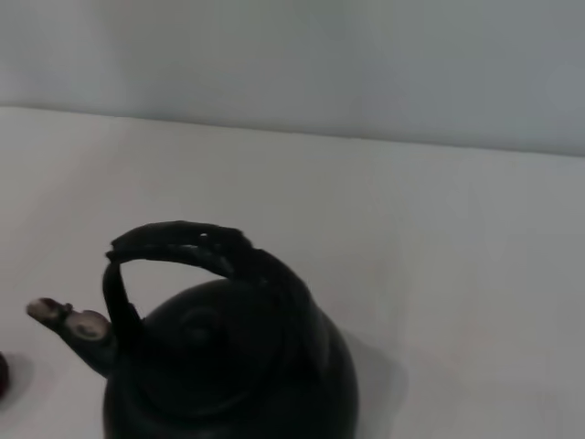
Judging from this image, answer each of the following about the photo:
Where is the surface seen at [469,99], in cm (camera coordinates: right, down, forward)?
(14.4, -10.3, 47.1)

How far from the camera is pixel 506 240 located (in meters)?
0.405

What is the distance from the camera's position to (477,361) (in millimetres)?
341

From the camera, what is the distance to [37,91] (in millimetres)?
677

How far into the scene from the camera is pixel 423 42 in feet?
1.476

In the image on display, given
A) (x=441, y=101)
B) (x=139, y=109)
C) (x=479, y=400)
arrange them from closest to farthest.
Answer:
(x=479, y=400) < (x=441, y=101) < (x=139, y=109)

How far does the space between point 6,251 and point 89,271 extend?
94 mm

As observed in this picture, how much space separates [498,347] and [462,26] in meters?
0.243

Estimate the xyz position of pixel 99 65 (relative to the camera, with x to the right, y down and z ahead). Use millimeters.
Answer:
(-215, -168, 603)

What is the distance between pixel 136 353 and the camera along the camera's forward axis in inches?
12.11

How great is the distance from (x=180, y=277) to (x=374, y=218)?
0.526ft

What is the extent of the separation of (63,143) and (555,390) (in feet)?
1.759

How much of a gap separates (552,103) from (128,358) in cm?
37.0

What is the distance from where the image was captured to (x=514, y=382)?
0.328 m

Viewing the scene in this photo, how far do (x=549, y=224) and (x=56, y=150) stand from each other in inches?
19.54

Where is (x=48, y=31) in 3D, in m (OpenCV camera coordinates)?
(-0.266, -0.202, 0.596)

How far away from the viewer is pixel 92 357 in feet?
1.043

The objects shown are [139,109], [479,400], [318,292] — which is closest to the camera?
[479,400]

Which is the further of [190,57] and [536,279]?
[190,57]

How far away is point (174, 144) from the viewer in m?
0.573

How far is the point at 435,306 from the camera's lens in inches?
14.70

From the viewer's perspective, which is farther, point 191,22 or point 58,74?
point 58,74

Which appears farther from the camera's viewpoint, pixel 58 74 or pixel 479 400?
pixel 58 74
